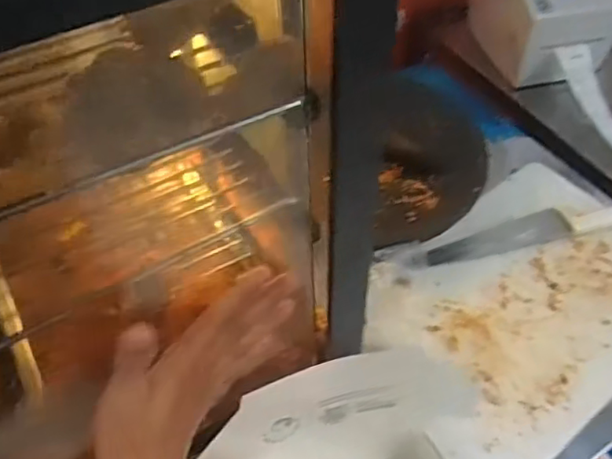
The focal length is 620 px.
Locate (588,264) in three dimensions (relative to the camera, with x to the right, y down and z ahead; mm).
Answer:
(375, 46, 815)

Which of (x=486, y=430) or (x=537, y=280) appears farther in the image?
(x=537, y=280)

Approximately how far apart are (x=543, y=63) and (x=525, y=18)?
0.283ft

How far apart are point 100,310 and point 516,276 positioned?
516mm

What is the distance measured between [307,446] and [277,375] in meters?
0.093

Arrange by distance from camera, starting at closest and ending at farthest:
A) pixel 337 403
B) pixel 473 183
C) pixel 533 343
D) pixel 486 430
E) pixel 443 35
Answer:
1. pixel 337 403
2. pixel 486 430
3. pixel 533 343
4. pixel 473 183
5. pixel 443 35

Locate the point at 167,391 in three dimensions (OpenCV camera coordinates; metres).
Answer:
(-0.089, 0.104, 0.404)

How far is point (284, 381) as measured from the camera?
0.602 m

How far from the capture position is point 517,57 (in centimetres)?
106.3

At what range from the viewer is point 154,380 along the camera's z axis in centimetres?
40.0

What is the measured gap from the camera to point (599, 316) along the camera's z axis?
0.777 m

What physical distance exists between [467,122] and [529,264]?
21.4 centimetres

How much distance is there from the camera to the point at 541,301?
0.778 meters

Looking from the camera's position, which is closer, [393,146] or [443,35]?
[393,146]

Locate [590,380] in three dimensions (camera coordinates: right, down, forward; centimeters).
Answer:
(33.3, 17.6, 72.0)

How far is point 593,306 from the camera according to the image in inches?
30.69

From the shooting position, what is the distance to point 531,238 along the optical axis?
32.45 inches

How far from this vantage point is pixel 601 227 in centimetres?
83.8

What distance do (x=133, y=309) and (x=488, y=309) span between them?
43.3 cm

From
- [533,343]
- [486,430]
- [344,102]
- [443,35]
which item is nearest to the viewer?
[486,430]

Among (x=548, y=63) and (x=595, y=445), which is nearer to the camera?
(x=595, y=445)

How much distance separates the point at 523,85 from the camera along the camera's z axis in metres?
1.091

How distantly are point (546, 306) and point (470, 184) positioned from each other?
0.196 metres
